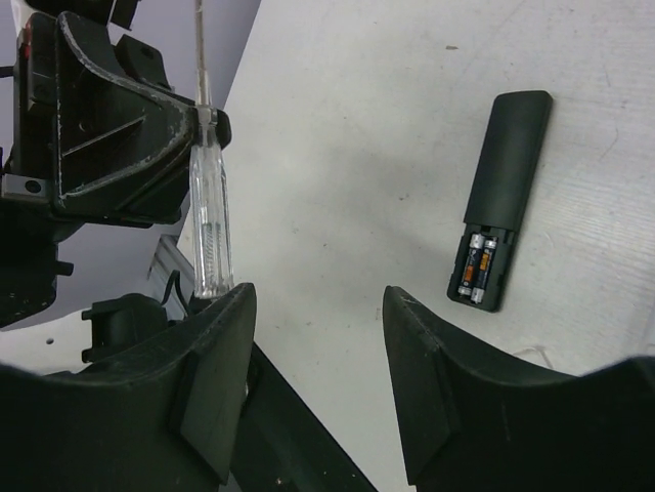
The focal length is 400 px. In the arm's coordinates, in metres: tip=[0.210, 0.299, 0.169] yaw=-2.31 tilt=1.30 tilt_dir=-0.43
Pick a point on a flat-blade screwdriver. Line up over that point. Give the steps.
Flat-blade screwdriver: pixel (210, 231)
Going straight down, the gripper lands at: (511, 326)
Error right in the picture ≈ -0.010 m
Error up in the picture ≈ 0.018 m
Picture right, in the arm's axes = (cos(yaw), sin(yaw)) = (cos(-2.31), sin(-2.31)) = (-0.674, -0.739)
Picture up, in the arm's axes = (-sin(yaw), cos(yaw)) = (0.739, -0.674)
Move = error right × picture right + error up × picture up = -0.010 × (-0.674, -0.739) + 0.018 × (0.739, -0.674) = (0.020, -0.005) m
New position = tip + move = (0.210, 0.299) + (0.020, -0.005) = (0.230, 0.294) m
Length of the move = √(0.020² + (-0.005)²) = 0.021 m
Lined up before moving (within 0.02 m)? 0.021 ≥ 0.02, so no
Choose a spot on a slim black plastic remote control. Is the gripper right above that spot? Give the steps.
Slim black plastic remote control: pixel (504, 165)
Going straight down, the gripper lands at: (511, 326)
Error right in the picture ≈ 0.015 m
Error up in the picture ≈ 0.104 m
Picture right, in the arm's axes = (cos(yaw), sin(yaw)) = (cos(-2.31), sin(-2.31)) = (-0.674, -0.739)
Picture up, in the arm's axes = (-sin(yaw), cos(yaw)) = (0.739, -0.674)
Move = error right × picture right + error up × picture up = 0.015 × (-0.674, -0.739) + 0.104 × (0.739, -0.674) = (0.067, -0.081) m
New position = tip + move = (0.210, 0.299) + (0.067, -0.081) = (0.277, 0.218) m
Length of the move = √(0.067² + (-0.081)²) = 0.105 m
Lined up (within 0.02 m)? 0.105 ≥ 0.02, so no
